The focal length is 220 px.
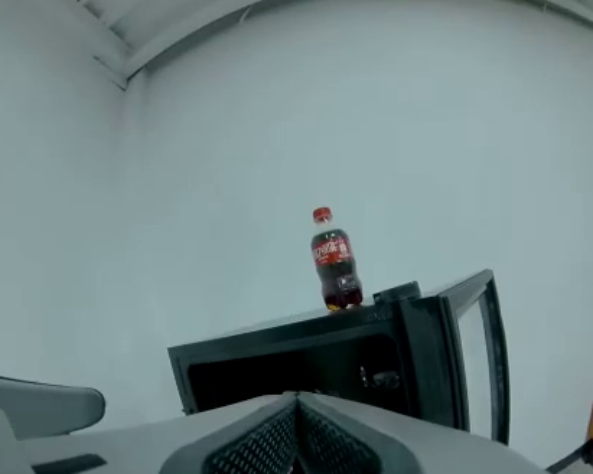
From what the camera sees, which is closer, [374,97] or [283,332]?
[283,332]

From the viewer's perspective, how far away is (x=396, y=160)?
0.708 metres

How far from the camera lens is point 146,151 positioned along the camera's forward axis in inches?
39.63

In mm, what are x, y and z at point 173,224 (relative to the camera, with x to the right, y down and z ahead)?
(-506, -70, 848)

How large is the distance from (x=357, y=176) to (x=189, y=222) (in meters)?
0.646

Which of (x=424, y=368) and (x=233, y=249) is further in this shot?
(x=233, y=249)

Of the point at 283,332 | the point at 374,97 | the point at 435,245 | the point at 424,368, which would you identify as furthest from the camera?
the point at 374,97

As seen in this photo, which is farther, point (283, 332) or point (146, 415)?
point (146, 415)

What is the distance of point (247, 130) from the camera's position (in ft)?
2.874

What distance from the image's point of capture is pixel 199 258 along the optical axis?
0.779 meters

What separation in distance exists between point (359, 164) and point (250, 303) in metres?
0.597

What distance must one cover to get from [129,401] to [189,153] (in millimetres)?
1092

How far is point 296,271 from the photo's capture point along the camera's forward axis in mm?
687

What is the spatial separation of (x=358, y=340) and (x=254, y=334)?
0.135 metres

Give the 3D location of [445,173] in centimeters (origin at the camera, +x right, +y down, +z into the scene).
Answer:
(49.2, -23.2, 66.1)

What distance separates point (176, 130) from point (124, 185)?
388 mm

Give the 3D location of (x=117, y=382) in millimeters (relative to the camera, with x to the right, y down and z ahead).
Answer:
(-710, 526, 574)

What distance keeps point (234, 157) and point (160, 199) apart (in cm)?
38.3

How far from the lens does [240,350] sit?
0.265 meters

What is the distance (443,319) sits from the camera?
0.156 metres

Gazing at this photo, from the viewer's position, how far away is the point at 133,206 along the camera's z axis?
932 millimetres

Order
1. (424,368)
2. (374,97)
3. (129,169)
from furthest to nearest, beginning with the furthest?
(129,169), (374,97), (424,368)

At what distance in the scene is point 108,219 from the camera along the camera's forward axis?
2.813 feet
